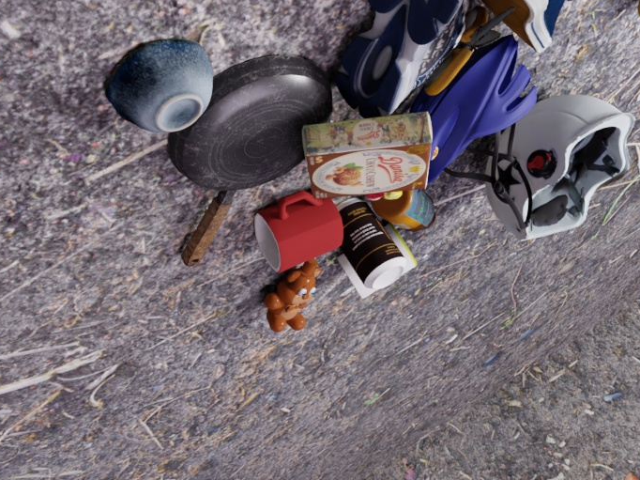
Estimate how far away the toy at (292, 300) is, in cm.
135.8
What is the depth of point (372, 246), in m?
1.237
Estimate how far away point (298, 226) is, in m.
1.128
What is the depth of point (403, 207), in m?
1.306
